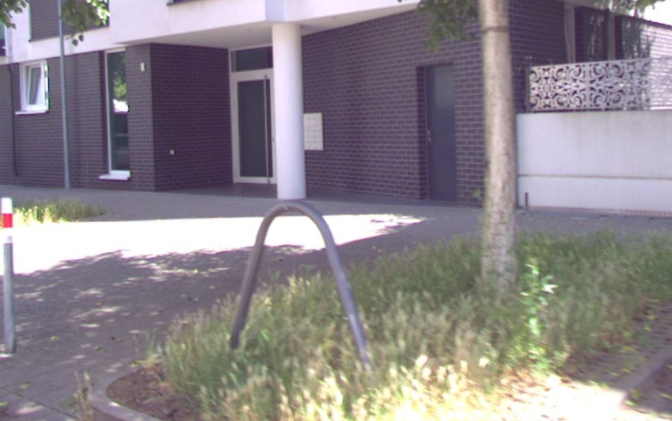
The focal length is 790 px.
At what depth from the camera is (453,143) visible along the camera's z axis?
12071 mm

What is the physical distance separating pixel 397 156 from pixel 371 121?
3.09ft

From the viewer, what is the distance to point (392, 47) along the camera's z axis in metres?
13.0

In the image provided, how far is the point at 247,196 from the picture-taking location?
48.1ft

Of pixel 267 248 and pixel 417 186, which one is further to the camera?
pixel 417 186

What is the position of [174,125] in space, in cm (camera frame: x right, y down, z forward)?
(-343, -174, 1663)

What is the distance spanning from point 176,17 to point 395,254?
8.37m

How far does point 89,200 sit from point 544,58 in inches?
353

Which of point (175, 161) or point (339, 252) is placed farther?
point (175, 161)

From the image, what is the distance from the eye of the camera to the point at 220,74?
17501 millimetres

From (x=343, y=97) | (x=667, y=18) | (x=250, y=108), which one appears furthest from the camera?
(x=250, y=108)

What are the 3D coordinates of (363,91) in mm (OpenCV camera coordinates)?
(488, -2036, 13797)

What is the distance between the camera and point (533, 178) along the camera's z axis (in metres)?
10.9

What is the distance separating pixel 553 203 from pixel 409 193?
2.73 m

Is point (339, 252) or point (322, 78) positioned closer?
point (339, 252)

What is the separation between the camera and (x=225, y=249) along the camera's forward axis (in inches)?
343

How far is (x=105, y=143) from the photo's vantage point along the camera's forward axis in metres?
17.3

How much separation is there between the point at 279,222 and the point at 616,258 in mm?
5412

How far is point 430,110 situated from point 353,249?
16.0 feet

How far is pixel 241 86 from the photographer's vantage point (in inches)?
714

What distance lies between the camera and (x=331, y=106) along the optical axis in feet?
48.7

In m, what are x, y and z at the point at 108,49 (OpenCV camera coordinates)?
(-4.98, -3.41, 17.00)

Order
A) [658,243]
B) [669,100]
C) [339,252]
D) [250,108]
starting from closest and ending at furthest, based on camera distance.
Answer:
[658,243]
[339,252]
[669,100]
[250,108]
